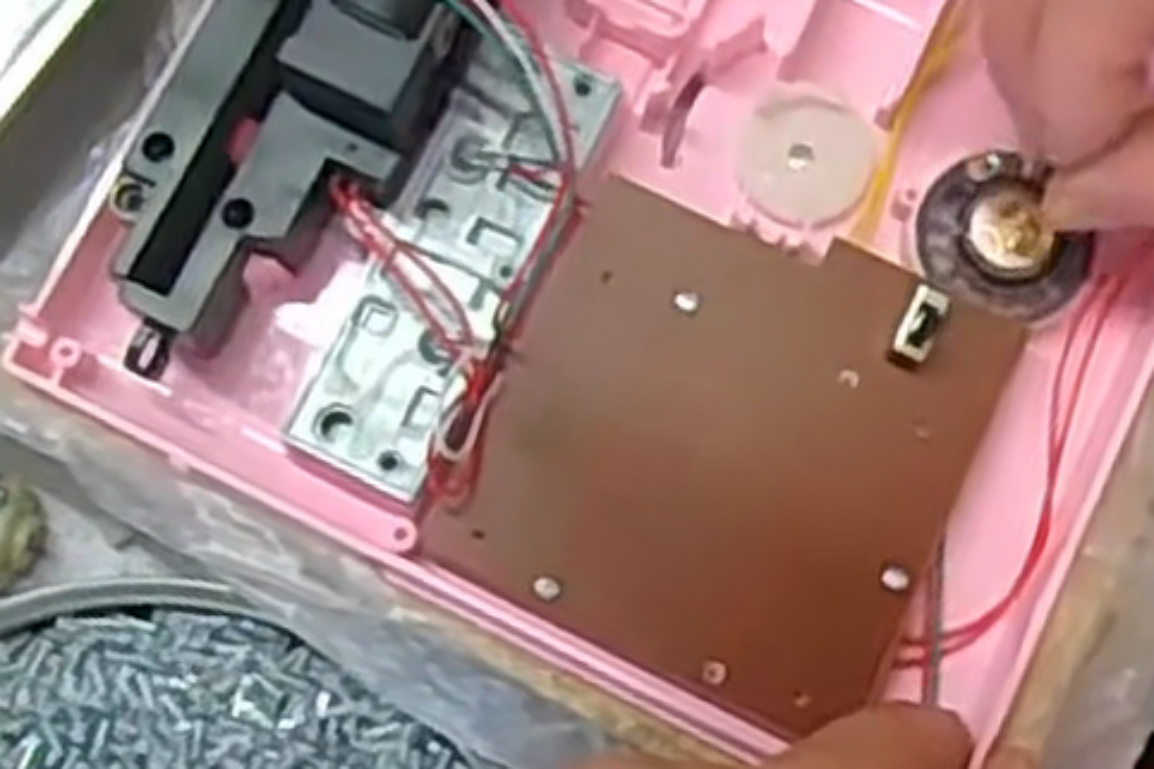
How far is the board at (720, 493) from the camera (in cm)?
26.3
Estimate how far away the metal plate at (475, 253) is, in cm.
26.5
